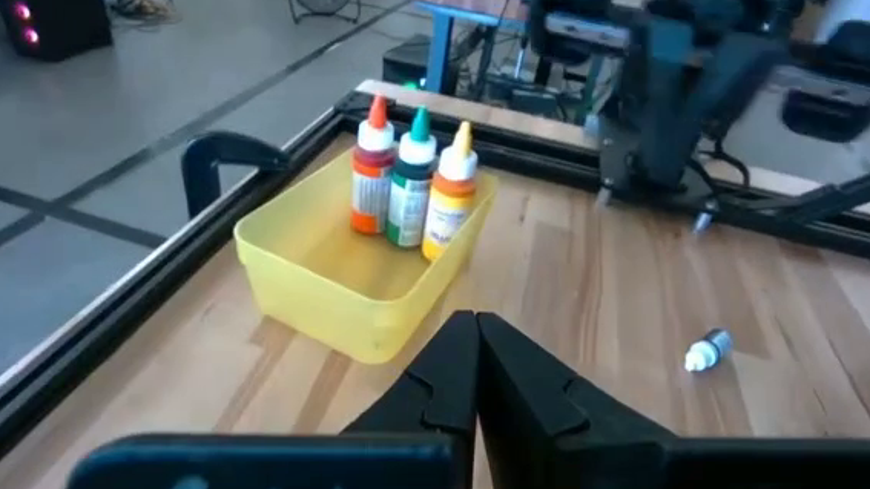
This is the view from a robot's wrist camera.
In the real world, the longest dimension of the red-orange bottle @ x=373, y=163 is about 11.8 centimetres.
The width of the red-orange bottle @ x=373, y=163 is 3.2 centimetres.
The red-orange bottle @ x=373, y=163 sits 39.6 centimetres from the camera.
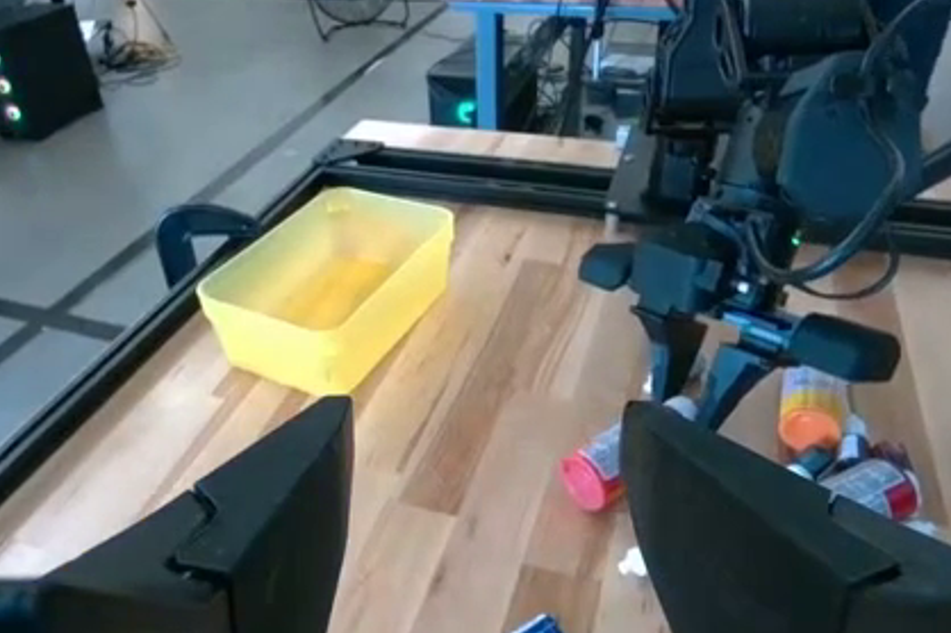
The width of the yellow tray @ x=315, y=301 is 20.8 centimetres.
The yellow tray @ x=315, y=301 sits 63.0 centimetres from the camera.
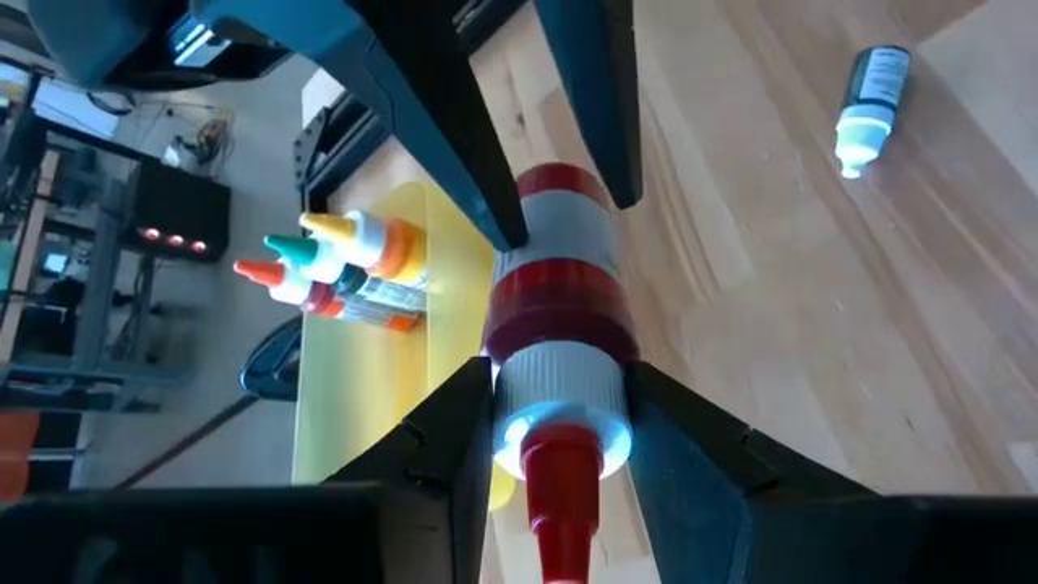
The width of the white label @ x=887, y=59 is 1.4 centimetres.
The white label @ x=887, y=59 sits 19.5 centimetres from the camera.
